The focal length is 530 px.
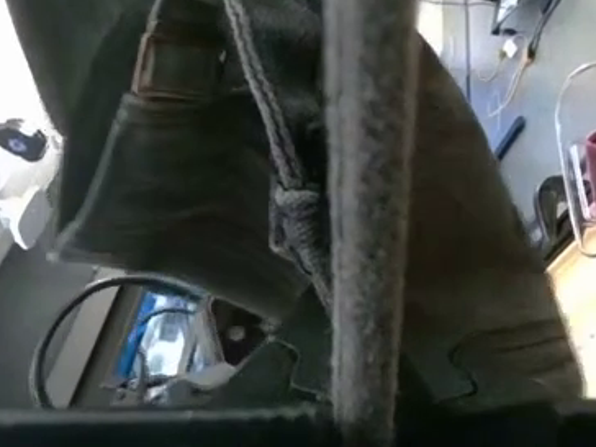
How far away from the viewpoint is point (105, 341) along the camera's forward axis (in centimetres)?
362.1

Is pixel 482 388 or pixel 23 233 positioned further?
pixel 23 233

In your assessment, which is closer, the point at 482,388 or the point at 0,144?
the point at 482,388

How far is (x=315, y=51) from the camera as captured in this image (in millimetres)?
102

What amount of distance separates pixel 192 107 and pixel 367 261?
9.3cm

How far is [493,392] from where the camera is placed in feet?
0.202

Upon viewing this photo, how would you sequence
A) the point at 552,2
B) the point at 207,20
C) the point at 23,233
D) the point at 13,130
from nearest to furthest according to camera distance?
the point at 207,20, the point at 23,233, the point at 552,2, the point at 13,130

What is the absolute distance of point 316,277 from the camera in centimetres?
9.0

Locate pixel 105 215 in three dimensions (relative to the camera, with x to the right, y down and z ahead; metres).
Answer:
(-0.054, -0.002, 0.149)

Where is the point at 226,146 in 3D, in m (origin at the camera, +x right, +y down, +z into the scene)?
(-0.019, -0.021, 0.144)

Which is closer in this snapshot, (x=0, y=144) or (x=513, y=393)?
(x=513, y=393)

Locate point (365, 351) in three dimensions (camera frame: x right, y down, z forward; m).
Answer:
(0.008, 0.015, 0.062)

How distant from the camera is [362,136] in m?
0.055

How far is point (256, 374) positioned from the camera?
65 mm

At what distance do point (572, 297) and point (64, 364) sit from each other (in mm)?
3582

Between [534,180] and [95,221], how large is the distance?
3.064 metres

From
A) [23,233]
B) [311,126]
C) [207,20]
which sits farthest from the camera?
[23,233]

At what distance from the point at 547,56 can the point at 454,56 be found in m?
1.639

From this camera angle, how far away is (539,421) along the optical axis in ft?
0.129

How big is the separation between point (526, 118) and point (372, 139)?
11.375ft

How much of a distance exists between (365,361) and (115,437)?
0.033 metres

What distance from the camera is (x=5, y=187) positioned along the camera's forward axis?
12.683ft

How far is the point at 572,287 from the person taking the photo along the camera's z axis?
0.561 meters
